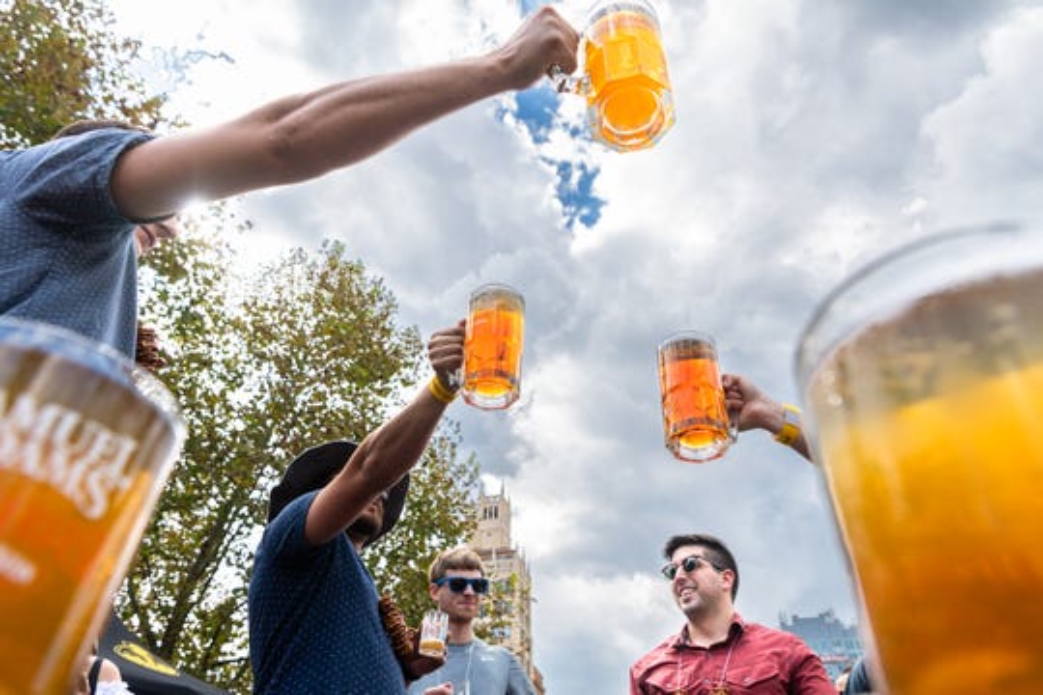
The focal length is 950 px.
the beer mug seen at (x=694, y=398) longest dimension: 0.17 m
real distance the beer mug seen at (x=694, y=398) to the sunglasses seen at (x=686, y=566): 0.82 m
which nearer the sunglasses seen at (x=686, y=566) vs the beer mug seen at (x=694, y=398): the beer mug
